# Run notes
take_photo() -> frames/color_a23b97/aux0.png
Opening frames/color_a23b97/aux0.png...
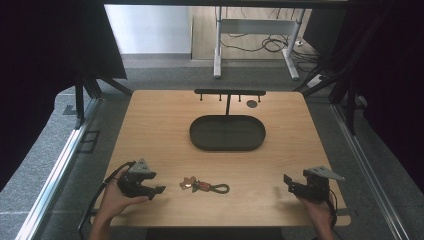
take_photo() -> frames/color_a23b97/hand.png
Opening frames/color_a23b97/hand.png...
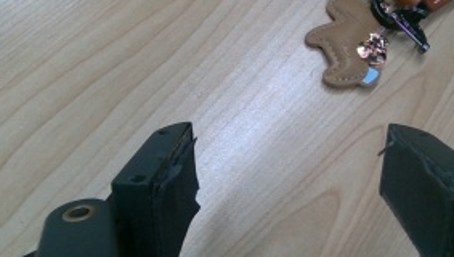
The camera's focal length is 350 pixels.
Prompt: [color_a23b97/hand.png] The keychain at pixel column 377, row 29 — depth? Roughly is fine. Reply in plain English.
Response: Roughly 173 mm from the viewpoint.

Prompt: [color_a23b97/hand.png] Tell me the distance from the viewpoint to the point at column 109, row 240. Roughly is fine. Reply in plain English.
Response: I'd estimate 67 mm.

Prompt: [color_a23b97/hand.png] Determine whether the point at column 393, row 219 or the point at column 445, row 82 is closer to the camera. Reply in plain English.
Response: Pretty sure it's the point at column 393, row 219.

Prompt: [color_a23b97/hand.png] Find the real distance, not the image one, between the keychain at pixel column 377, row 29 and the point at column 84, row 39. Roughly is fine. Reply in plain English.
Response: Somewhere around 146 mm.

